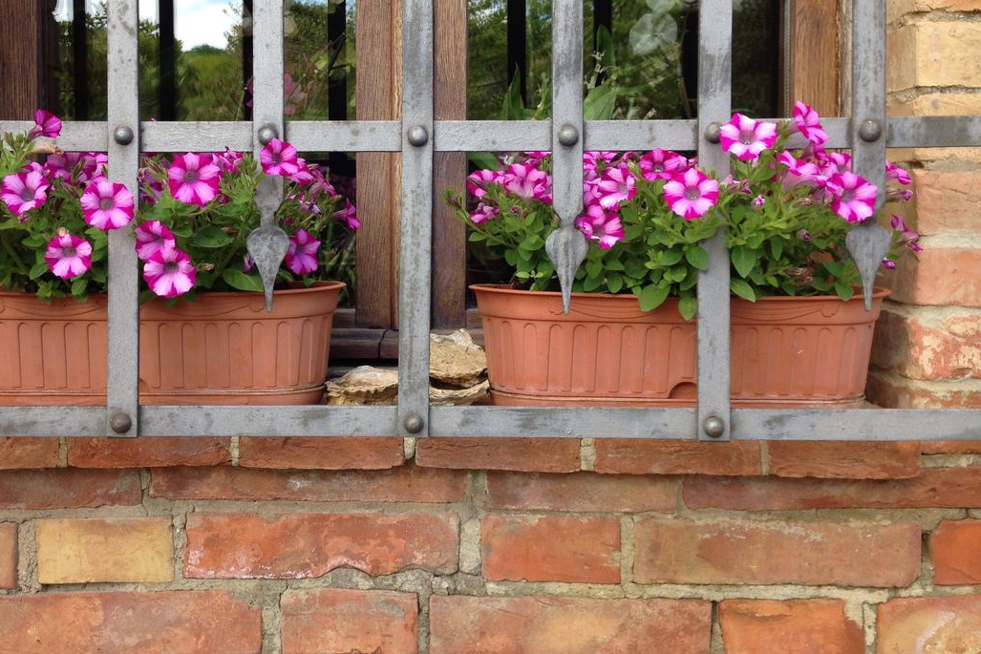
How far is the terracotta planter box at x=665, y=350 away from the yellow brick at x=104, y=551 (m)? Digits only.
0.59
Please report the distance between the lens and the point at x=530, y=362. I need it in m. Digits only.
1.35
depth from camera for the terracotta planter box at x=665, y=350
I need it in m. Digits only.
1.34
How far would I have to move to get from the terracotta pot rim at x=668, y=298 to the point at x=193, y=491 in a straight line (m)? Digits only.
0.50
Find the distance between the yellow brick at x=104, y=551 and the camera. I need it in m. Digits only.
1.42
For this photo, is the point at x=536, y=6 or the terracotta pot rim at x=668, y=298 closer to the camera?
terracotta pot rim at x=668, y=298
